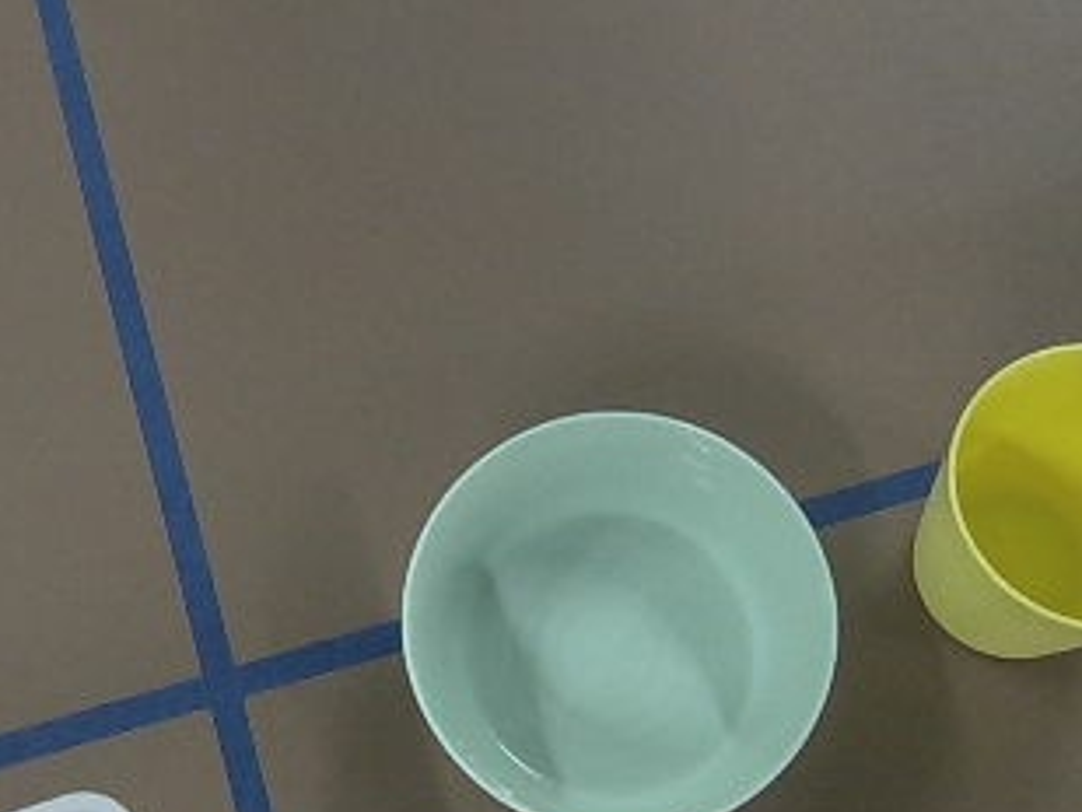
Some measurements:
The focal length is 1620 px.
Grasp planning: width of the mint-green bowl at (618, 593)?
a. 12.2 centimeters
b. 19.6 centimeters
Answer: a.
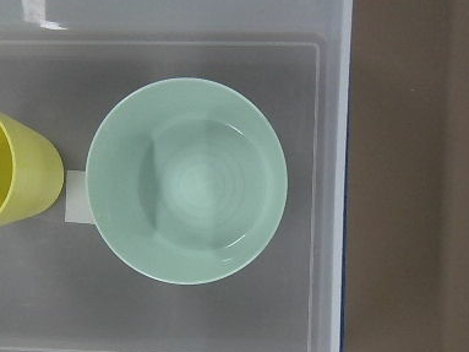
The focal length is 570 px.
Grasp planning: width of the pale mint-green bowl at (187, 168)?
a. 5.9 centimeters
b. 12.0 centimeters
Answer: b.
